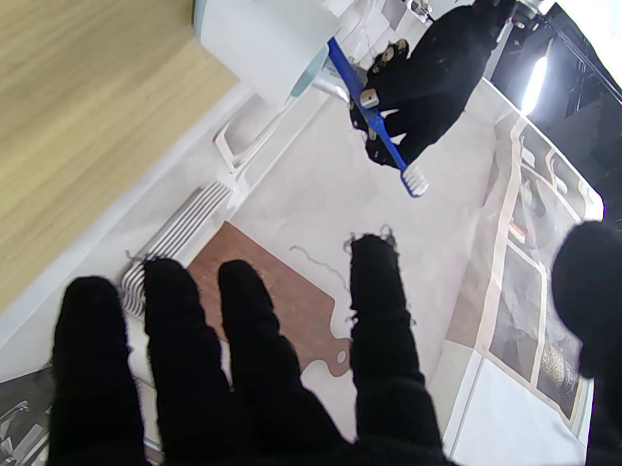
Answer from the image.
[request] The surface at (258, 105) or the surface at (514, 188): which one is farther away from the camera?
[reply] Of the pair the surface at (258, 105) and the surface at (514, 188), the one farther out is the surface at (514, 188).
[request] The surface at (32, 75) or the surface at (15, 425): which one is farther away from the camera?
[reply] Of the pair the surface at (32, 75) and the surface at (15, 425), the one farther out is the surface at (15, 425).
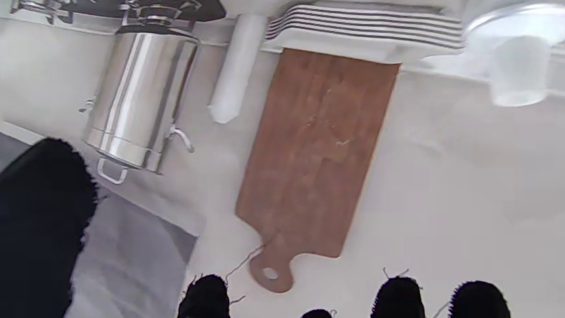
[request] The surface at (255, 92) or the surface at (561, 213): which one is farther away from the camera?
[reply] Of the pair the surface at (255, 92) and the surface at (561, 213), the one farther out is the surface at (255, 92).
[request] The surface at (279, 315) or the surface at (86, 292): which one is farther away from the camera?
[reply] Of the pair the surface at (279, 315) and the surface at (86, 292), the one farther out is the surface at (86, 292).
